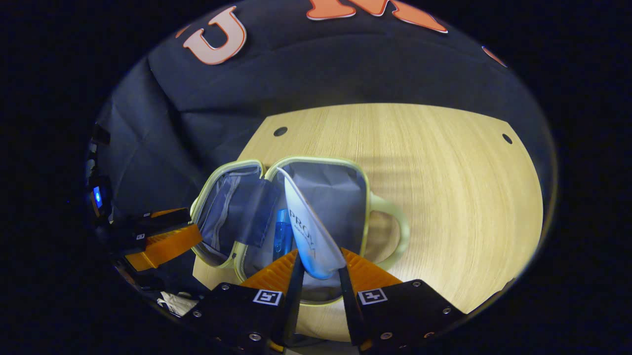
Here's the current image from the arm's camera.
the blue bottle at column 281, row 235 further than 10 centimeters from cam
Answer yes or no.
yes

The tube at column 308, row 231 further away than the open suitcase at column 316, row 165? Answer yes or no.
no

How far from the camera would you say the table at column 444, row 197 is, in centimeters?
25.0

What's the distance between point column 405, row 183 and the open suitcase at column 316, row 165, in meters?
0.193

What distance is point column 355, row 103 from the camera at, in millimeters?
481

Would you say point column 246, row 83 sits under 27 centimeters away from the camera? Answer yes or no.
no

